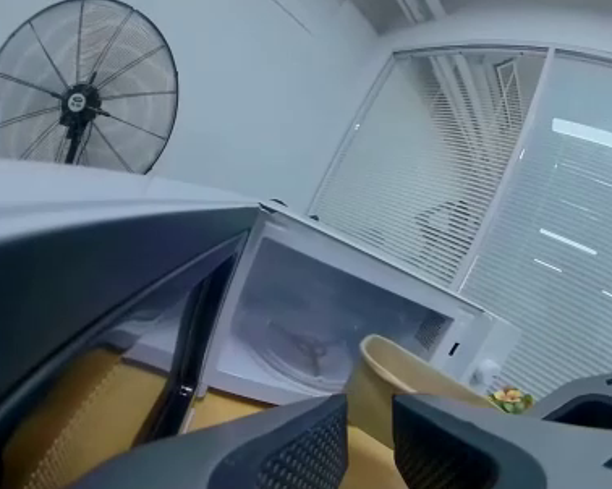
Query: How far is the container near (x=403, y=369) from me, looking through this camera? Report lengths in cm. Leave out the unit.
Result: 21.7
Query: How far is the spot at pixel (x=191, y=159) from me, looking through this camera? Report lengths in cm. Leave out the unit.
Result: 138.4
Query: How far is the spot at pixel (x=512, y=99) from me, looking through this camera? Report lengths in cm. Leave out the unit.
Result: 83.2
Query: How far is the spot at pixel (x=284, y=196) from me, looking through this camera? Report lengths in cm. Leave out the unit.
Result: 161.5
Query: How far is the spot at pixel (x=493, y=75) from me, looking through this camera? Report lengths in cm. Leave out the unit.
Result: 94.0
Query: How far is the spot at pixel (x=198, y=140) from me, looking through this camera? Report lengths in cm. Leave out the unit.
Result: 137.0
